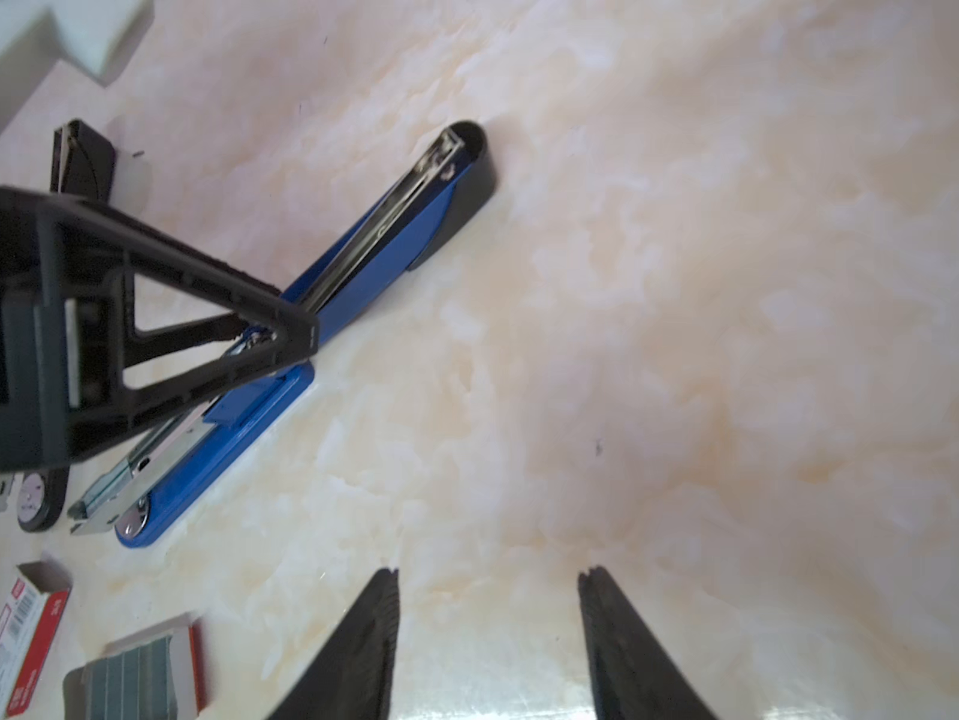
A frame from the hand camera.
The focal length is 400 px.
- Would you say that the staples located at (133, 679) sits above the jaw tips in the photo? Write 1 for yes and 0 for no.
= 0
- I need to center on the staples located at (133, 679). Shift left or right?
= left
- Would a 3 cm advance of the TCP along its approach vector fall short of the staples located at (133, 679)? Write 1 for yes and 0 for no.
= 1
